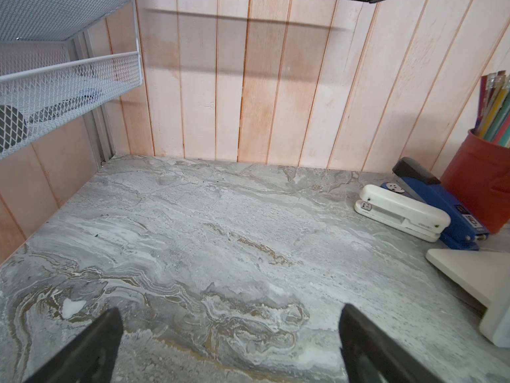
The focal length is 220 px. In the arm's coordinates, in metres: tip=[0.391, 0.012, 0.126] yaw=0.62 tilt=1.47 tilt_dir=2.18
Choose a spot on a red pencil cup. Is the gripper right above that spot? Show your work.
Red pencil cup: at (488, 185)
Where the gripper would land: below the image
Offset right in the image ~ 0.341 m
Offset up in the image ~ 0.192 m
Image right, in the arm's axes = (cos(yaw), sin(yaw)) = (cos(0.62), sin(0.62)) = (0.814, 0.581)
Image up, in the arm's axes = (-sin(yaw), cos(yaw)) = (-0.581, 0.814)
Move = offset right * image right + offset up * image up = 0.341 * (0.814, 0.581) + 0.192 * (-0.581, 0.814) = (0.166, 0.354) m
Target = tip + move = (0.391, 0.012) + (0.166, 0.354) = (0.557, 0.366) m
Length of the move = sqrt(0.166**2 + 0.354**2) = 0.391 m
Lined up (within 0.02 m)? 0.391 >= 0.02, so no
